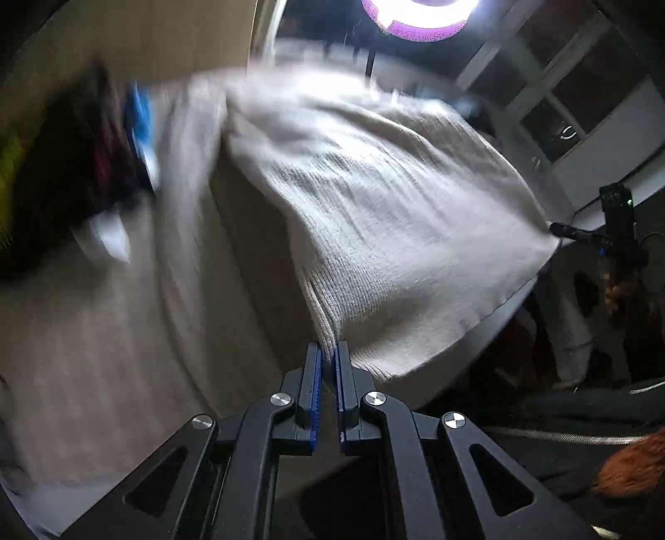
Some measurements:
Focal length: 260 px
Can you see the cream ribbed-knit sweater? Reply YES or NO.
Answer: YES.
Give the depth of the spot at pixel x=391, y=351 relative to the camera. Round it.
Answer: 5 inches.
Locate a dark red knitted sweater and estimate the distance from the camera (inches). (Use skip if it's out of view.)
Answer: skip
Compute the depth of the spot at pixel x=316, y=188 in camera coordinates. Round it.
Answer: 7 inches.
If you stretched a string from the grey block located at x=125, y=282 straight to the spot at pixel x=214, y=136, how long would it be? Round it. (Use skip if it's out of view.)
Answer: skip
